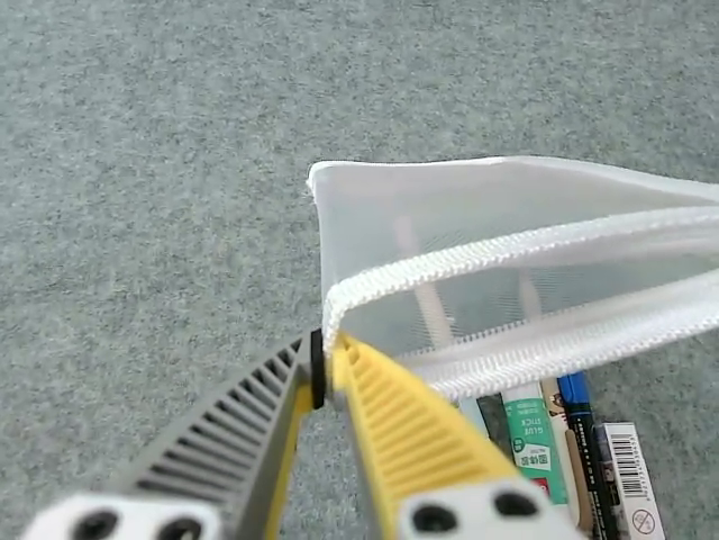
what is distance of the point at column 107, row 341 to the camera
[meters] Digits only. 0.275
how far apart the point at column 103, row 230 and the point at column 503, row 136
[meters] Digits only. 0.262
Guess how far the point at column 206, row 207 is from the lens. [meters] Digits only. 0.313
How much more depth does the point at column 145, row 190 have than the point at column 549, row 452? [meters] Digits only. 0.067
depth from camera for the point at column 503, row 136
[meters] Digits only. 0.347
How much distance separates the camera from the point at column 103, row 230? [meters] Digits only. 0.303
